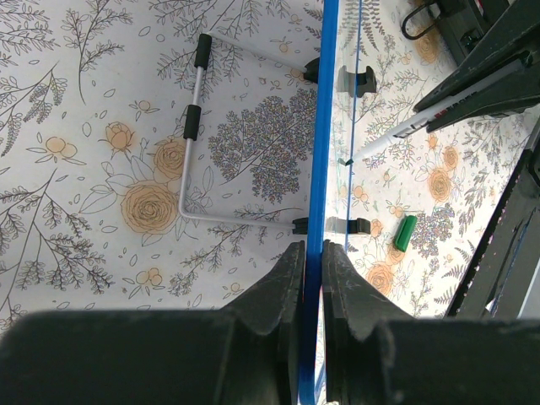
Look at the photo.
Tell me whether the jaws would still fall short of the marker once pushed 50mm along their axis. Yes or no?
yes

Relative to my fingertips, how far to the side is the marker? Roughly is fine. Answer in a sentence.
It's 63mm right.

